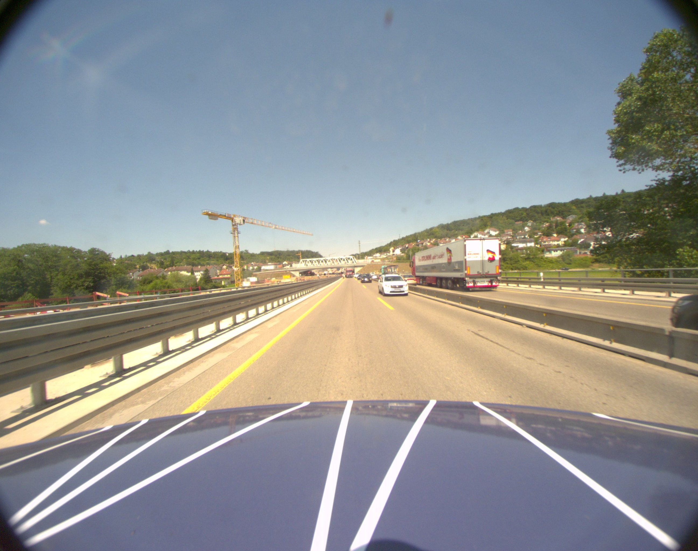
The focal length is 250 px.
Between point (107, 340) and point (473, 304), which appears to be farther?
point (473, 304)

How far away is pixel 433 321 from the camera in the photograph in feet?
27.4

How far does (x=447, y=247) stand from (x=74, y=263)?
295 ft

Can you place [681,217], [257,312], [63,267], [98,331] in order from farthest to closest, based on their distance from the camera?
1. [63,267]
2. [681,217]
3. [257,312]
4. [98,331]

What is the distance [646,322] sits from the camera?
7.10m

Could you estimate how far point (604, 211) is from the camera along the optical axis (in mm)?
20450

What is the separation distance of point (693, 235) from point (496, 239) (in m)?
11.8

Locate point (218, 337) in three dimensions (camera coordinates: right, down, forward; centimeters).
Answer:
(-366, 165, 681)

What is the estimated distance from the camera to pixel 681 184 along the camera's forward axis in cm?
1972

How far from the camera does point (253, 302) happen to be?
8932 mm

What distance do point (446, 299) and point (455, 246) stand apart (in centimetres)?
873

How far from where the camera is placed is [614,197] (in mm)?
20729

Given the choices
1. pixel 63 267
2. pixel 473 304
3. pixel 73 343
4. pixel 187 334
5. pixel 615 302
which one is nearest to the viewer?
pixel 73 343

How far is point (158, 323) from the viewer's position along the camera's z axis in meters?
4.62

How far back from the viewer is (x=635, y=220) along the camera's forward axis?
19.5 meters

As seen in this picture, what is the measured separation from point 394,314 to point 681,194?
90.8ft

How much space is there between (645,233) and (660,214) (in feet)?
4.61

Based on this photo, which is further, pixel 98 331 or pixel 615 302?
pixel 615 302

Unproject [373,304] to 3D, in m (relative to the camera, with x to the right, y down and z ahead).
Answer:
(1.24, 1.44, 13.22)

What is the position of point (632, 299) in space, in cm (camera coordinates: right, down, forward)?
(1285, 99, 1118)

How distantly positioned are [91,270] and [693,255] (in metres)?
103

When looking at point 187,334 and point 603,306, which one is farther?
point 603,306

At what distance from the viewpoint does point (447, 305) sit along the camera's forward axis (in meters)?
11.4
